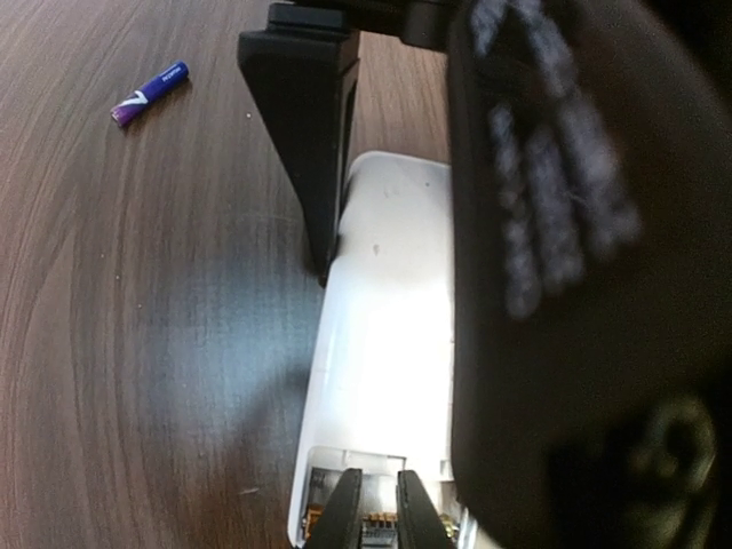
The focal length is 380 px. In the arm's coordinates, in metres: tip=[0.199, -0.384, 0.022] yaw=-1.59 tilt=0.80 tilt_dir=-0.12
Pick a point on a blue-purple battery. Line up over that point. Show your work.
Blue-purple battery: pixel (172, 77)
Where the gripper would land: (373, 477)
Error right in the image ~ -0.100 m
Error up in the image ~ 0.161 m
Image right, in the arm's axes = (cos(yaw), sin(yaw)) = (cos(-1.59), sin(-1.59)) = (-0.019, -1.000)
Image up, in the arm's axes = (-sin(yaw), cos(yaw)) = (1.000, -0.019)
Move = error right * image right + error up * image up = -0.100 * (-0.019, -1.000) + 0.161 * (1.000, -0.019) = (0.163, 0.097) m
Goal = tip + move = (0.199, -0.384) + (0.163, 0.097) = (0.362, -0.287) m
Length of the move = sqrt(0.163**2 + 0.097**2) = 0.190 m
Lined up before the move (within 0.02 m)? 0.190 >= 0.02, so no
